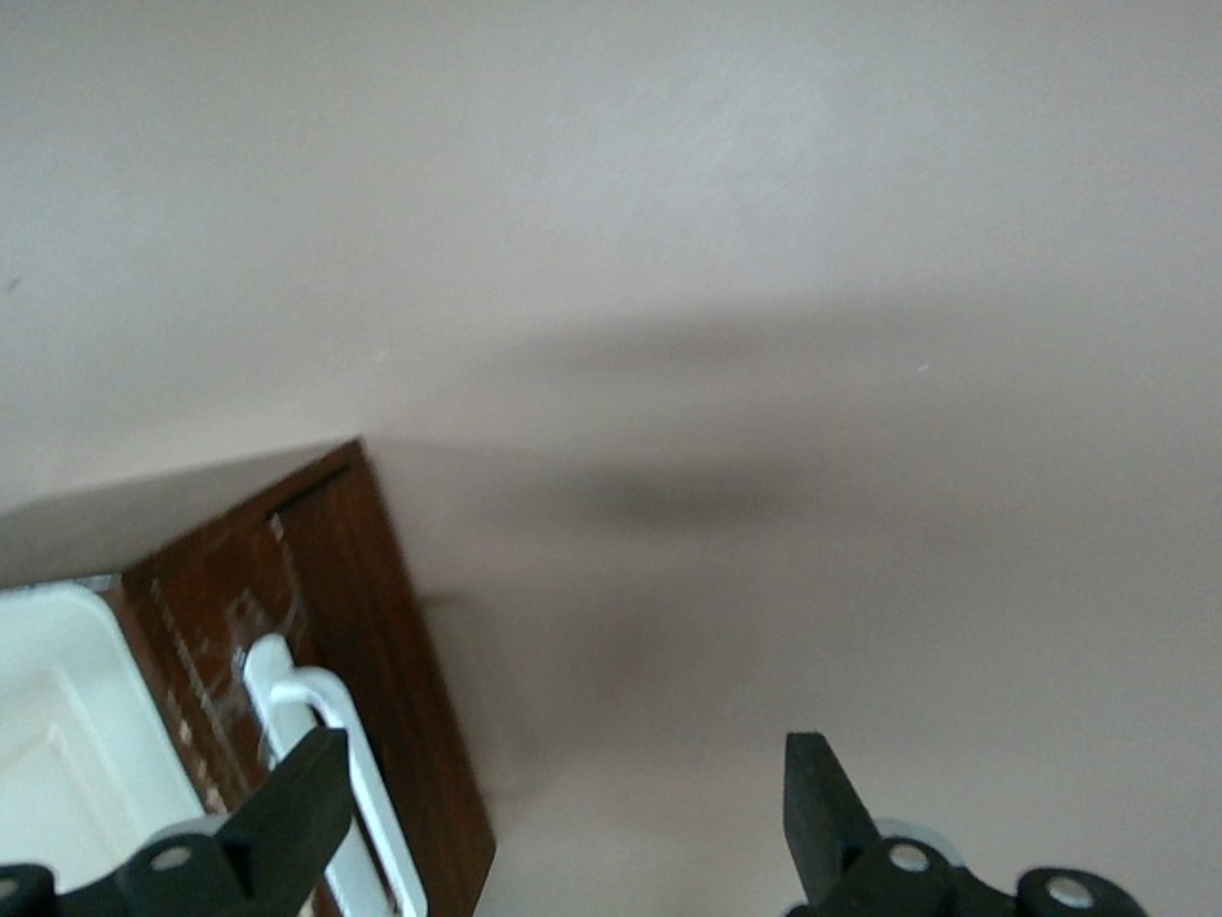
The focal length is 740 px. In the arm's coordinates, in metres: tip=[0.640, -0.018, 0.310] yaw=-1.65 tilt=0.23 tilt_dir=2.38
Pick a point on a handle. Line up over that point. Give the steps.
Handle: at (281, 681)
Going straight down, the gripper lands at: (668, 384)
Error right in the picture: about -0.176 m
Error up in the picture: about -0.116 m
Picture right, in the arm's axes = (cos(yaw), sin(yaw)) = (cos(-1.65), sin(-1.65)) = (-0.079, -0.997)
Picture up, in the arm's axes = (-sin(yaw), cos(yaw)) = (0.997, -0.079)
Move = error right * picture right + error up * picture up = -0.176 * (-0.079, -0.997) + (-0.116) * (0.997, -0.079) = (-0.102, 0.185) m
Target = tip + move = (0.640, -0.018) + (-0.102, 0.185) = (0.538, 0.167) m
Length of the move = sqrt((-0.102)^2 + 0.185^2) = 0.211 m
Lined up before the move (within 0.02 m)? 0.211 >= 0.02, so no
